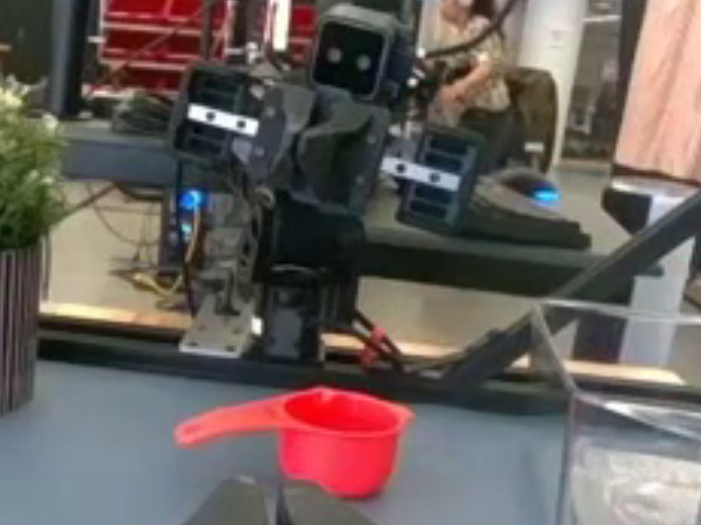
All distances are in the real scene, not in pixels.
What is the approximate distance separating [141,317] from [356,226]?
227 millimetres

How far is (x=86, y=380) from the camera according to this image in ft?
2.40

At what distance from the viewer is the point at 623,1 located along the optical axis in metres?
5.29

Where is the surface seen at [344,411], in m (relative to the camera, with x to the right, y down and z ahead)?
(-0.006, 0.095, 0.632)

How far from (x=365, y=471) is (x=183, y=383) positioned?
21.5 cm

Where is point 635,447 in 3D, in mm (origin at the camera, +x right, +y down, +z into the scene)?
(142, 95, 523)

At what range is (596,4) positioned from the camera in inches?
211.05

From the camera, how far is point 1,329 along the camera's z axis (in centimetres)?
63.2

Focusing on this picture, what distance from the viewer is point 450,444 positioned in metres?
0.70

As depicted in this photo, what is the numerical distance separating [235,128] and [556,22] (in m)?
4.68

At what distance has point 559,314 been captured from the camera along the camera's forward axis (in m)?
0.75

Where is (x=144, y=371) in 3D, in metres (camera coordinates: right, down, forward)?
(-0.166, 0.087, 0.771)

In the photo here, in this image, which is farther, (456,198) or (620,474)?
(456,198)

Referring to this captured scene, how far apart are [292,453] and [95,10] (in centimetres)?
87.3

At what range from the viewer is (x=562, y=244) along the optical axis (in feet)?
4.01

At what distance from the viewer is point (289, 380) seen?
0.78 meters

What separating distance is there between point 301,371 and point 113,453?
0.21 m

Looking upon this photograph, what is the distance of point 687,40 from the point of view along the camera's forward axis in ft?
17.34

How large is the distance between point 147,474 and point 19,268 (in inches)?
6.62
